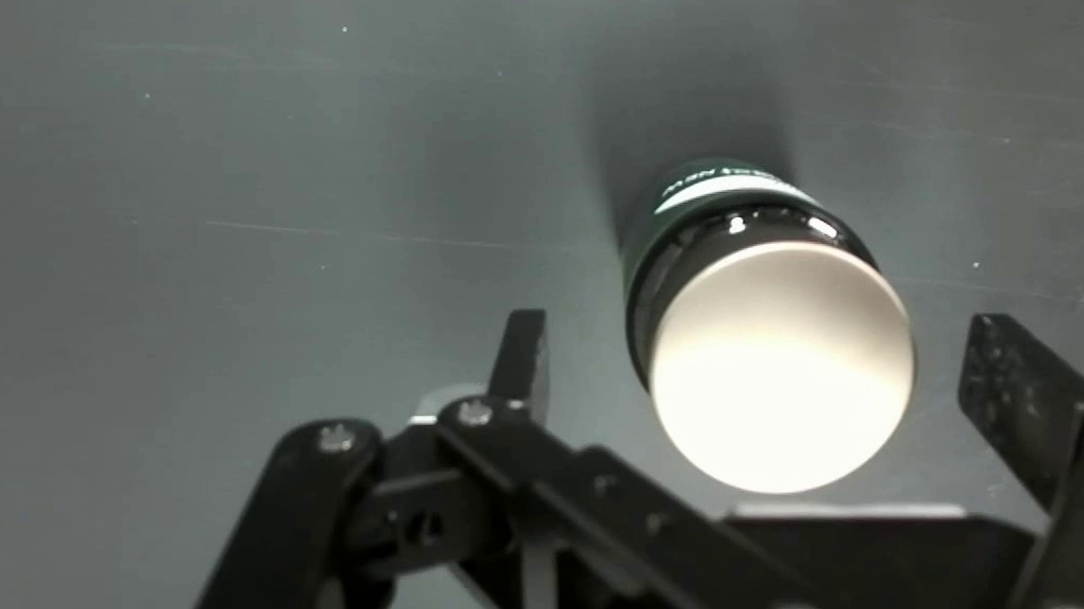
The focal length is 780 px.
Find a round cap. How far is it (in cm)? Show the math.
Pixel: (783, 362)
Endpoints: (663, 426), (902, 307)
Span in the image = √((902 − 663)² + (426 − 307)²) = 267 px
Actual span ≈ 5.5 cm
Depth = focal length × actual span ÷ span in the image = 780 × 5.5 ÷ 267 = 16.1 cm
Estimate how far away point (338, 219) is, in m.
0.27
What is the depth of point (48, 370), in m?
0.28
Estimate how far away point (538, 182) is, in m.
0.27
